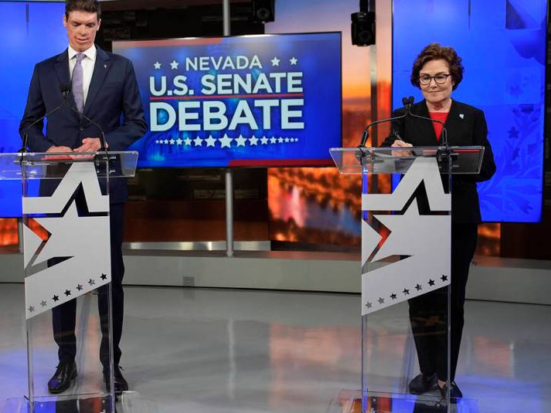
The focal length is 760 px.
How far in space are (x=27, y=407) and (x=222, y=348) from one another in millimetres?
1229

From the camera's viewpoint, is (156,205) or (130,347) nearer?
(130,347)

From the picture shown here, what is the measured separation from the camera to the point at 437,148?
2688mm

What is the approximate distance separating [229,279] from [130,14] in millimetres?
3396

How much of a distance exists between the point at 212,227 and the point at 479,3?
3.67 metres

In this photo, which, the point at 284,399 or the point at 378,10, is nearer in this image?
the point at 284,399

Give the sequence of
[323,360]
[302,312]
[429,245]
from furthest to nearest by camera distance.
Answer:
[302,312] → [323,360] → [429,245]

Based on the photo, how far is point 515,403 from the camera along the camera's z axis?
3.14 meters

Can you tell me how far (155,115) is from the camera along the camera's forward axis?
5.91m

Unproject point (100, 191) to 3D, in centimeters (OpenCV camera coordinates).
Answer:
(-64, -6, 279)

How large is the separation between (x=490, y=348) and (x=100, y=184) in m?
2.33

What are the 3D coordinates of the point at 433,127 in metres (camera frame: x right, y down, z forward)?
(0.62, -0.31, 3.03)

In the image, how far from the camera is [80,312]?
2.85 m

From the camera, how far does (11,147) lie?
589 cm

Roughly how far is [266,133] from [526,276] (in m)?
2.13

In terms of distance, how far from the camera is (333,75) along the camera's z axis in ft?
18.9

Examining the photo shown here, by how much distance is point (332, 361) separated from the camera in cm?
379

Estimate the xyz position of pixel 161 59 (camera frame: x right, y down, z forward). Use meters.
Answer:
(-0.89, -1.14, 5.89)

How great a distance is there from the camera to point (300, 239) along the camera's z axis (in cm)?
746

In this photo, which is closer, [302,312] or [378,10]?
[302,312]

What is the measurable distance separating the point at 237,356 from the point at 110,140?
1.38 metres

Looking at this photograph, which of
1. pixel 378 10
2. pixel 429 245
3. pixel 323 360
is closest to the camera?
pixel 429 245

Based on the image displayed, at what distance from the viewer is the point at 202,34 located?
25.3 ft
